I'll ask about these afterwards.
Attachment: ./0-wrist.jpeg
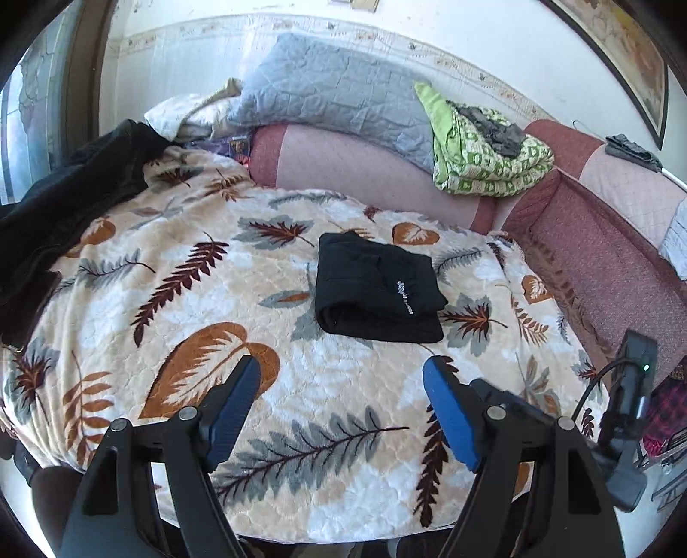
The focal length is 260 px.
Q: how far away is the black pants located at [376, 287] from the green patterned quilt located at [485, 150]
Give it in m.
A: about 0.539 metres
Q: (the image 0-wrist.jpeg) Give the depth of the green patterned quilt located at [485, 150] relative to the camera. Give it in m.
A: about 0.555 metres
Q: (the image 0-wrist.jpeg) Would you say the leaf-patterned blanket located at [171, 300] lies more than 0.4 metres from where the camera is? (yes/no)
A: no
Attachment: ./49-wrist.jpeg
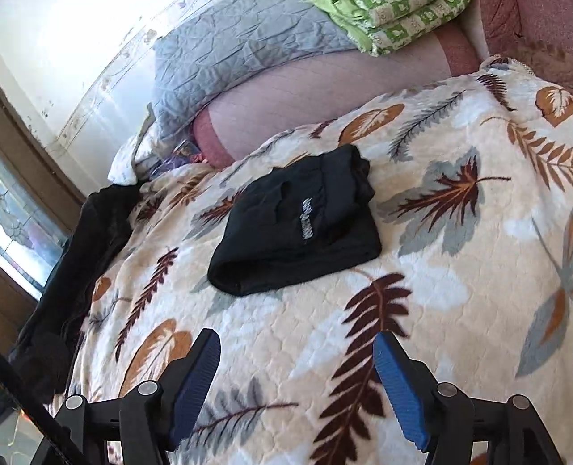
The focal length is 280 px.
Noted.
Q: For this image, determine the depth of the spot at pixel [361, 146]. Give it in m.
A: about 0.408 metres
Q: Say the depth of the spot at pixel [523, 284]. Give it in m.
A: about 0.143 metres
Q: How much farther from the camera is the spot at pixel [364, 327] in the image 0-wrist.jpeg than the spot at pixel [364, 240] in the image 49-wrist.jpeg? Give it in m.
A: 0.087 metres
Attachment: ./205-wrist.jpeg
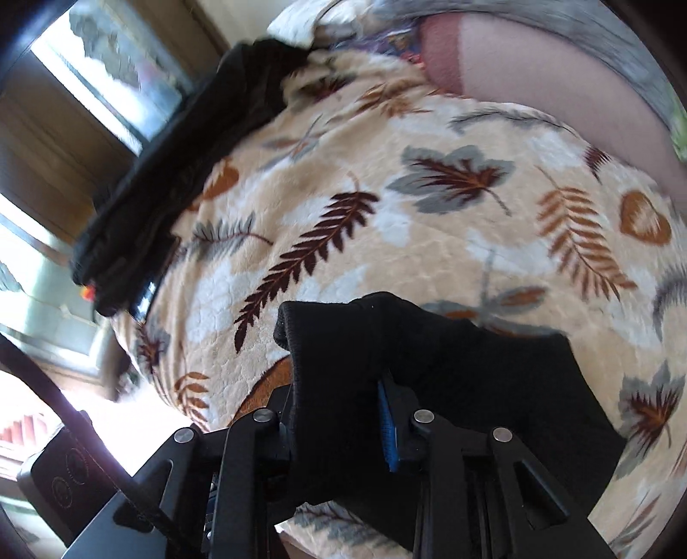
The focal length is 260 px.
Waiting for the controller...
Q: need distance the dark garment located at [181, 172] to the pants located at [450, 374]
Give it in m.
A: about 0.507 metres
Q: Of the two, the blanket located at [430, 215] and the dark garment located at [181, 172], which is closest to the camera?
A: the blanket
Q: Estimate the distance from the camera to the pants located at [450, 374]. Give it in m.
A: about 0.152 metres
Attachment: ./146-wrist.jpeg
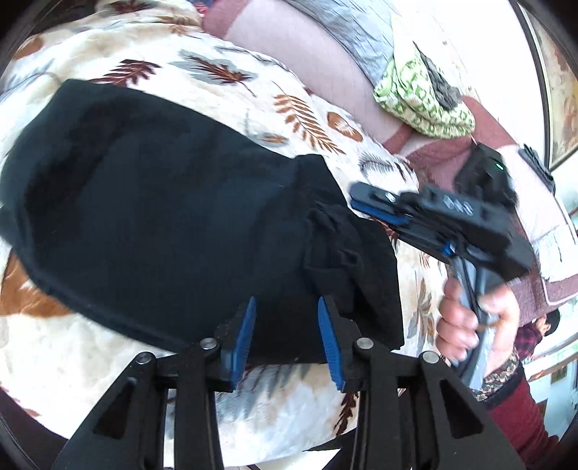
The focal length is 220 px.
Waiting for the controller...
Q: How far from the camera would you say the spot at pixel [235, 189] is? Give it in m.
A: about 0.164 metres
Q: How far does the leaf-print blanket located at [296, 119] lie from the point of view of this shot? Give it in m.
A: about 0.325 metres
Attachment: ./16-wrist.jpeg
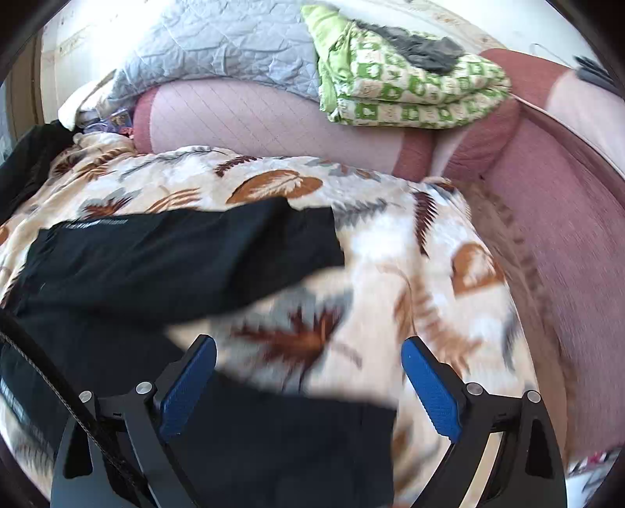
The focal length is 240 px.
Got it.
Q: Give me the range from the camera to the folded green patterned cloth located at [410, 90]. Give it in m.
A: about 0.311 metres
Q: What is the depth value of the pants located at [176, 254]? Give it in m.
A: about 0.251 metres
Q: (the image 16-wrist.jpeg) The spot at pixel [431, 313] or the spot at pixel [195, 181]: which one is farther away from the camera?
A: the spot at pixel [195, 181]
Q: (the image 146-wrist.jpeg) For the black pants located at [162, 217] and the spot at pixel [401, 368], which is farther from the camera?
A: the black pants located at [162, 217]
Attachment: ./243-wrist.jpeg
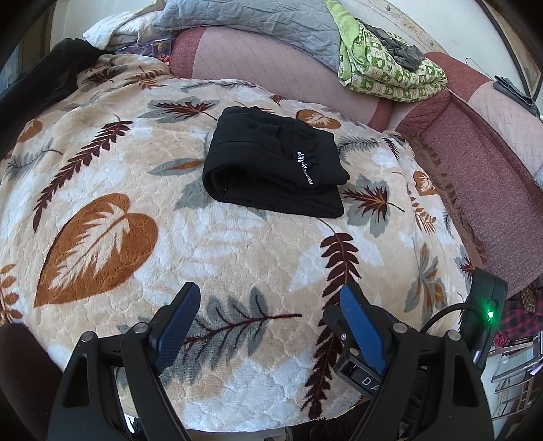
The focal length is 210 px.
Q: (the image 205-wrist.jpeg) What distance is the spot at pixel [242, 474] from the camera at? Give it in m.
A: about 0.053 metres
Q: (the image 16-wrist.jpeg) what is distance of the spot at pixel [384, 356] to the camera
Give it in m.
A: about 0.209 metres
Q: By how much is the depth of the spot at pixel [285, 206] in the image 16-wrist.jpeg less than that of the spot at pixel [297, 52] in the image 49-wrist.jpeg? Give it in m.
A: 0.228 metres
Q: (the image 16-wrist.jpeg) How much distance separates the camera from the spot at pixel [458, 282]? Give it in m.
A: about 0.311 metres
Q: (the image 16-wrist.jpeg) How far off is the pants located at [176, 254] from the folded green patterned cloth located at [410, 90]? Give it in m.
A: about 0.455 metres
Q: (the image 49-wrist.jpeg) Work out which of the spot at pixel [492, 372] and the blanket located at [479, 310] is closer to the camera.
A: the spot at pixel [492, 372]
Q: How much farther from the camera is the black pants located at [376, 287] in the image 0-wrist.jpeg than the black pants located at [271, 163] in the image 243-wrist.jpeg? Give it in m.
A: 0.117 metres
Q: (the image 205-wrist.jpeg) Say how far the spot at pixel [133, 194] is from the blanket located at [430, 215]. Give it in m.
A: about 0.474 metres
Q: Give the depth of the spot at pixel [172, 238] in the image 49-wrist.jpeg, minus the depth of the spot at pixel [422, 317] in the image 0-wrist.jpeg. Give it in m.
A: 0.168 metres
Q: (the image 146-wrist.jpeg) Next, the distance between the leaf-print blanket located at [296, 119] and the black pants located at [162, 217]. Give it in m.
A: about 0.293 metres
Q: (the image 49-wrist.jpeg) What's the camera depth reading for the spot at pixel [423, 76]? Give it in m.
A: about 0.505 metres
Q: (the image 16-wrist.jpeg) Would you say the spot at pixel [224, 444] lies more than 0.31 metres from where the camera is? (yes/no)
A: no
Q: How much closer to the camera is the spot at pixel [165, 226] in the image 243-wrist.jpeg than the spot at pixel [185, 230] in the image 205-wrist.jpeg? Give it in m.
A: 0.177 metres
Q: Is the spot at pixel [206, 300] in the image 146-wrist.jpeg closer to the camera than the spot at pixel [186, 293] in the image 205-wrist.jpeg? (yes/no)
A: yes
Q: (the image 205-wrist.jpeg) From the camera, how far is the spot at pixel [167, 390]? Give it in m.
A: about 0.291 metres
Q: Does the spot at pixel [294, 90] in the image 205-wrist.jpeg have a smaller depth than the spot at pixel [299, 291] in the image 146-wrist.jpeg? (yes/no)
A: no
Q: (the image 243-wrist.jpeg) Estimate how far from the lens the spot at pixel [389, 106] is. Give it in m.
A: about 0.584 metres
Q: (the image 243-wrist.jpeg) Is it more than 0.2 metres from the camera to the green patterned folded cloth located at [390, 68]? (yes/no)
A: yes
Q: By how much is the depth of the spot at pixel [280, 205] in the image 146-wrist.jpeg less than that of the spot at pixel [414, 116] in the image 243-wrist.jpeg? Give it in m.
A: 0.386 metres
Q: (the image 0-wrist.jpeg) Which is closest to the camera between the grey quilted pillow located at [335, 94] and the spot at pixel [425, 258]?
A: the spot at pixel [425, 258]
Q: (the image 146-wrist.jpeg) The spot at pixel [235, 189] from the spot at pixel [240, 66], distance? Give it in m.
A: about 0.309 metres
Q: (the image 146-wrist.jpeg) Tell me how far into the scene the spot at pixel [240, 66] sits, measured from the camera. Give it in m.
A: about 0.300 metres
